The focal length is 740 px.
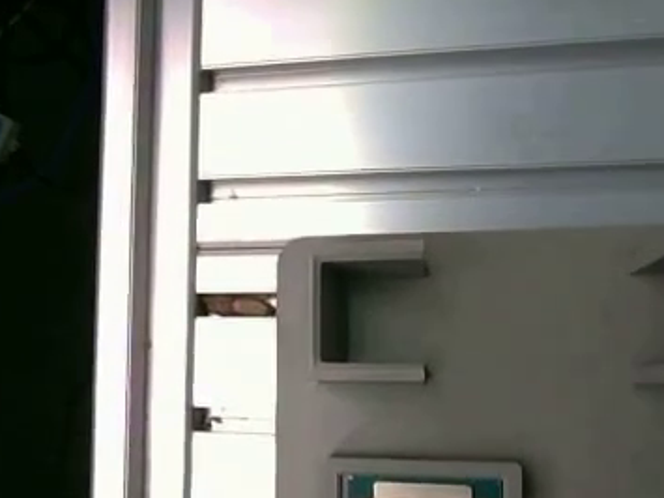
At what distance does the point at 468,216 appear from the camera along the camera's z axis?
0.248 meters

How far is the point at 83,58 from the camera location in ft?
3.724

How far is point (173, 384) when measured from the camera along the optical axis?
24.8 cm

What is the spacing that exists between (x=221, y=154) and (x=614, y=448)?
6.17 inches

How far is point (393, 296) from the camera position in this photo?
24.0 centimetres

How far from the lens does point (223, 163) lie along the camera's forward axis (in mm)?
261

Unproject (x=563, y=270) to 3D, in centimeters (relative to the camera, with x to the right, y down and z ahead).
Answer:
(6.9, 0.7, 23.5)

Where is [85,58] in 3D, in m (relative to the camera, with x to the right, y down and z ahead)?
(-0.378, -0.290, 1.135)

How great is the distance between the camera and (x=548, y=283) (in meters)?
0.235

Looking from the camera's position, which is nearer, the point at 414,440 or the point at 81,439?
the point at 414,440

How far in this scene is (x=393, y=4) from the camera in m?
0.261

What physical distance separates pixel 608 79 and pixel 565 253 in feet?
0.186

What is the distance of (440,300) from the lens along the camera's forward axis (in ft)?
0.781

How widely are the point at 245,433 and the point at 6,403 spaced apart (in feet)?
3.131

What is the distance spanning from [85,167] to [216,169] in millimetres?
913

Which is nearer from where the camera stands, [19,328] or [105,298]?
[105,298]

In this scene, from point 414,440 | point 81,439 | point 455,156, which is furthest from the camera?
point 81,439

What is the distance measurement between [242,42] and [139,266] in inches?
3.38

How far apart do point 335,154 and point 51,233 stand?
0.941 m

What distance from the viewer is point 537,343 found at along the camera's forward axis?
0.760ft

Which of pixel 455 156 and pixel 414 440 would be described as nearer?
pixel 414 440

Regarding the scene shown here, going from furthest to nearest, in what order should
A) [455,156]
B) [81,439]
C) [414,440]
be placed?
[81,439], [455,156], [414,440]

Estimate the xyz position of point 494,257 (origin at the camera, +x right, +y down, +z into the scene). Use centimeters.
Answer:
(5.0, 0.3, 23.8)
